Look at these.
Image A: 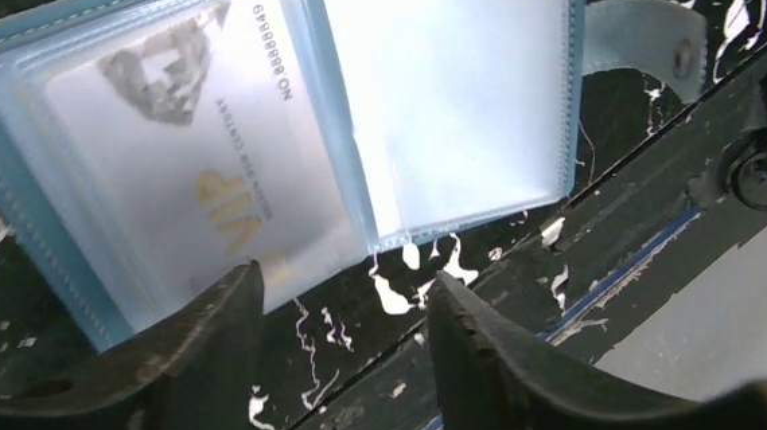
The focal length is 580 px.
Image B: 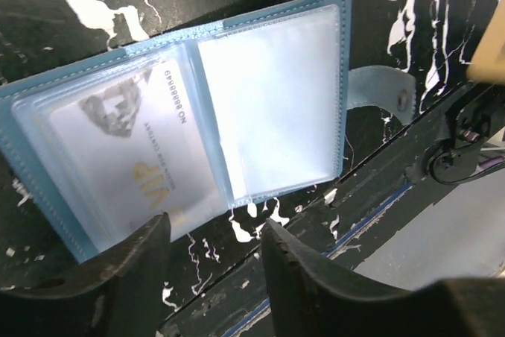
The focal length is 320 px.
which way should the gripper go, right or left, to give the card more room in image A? Right.
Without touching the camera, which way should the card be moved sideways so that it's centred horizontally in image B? Right.
